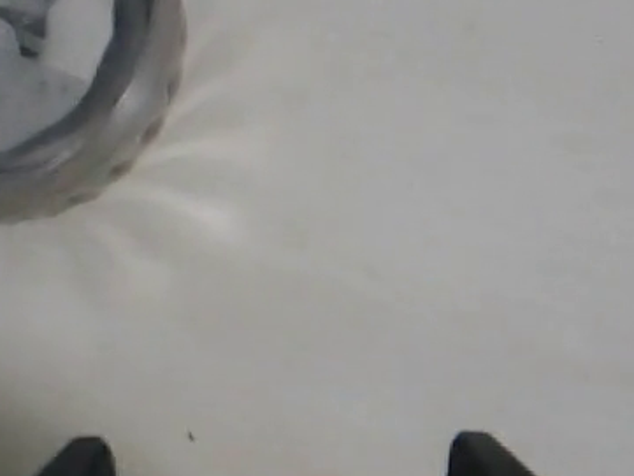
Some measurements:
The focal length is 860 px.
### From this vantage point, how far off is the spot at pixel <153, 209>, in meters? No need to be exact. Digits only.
0.32

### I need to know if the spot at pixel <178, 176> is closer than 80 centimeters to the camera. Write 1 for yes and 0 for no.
1

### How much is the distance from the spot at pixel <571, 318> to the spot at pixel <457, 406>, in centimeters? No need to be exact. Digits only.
4

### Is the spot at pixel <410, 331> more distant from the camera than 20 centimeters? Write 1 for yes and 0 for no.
1

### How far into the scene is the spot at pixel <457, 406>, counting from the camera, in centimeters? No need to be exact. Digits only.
27

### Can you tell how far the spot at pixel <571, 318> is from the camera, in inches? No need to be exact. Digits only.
11

